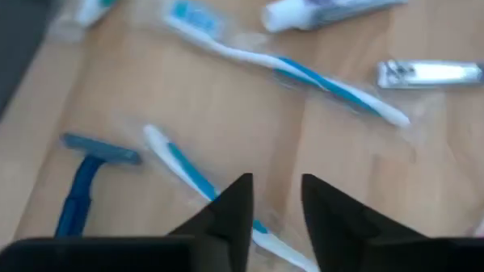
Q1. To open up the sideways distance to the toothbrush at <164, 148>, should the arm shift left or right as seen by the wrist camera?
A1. Right

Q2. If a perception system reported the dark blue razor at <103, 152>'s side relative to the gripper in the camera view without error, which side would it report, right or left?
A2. Left

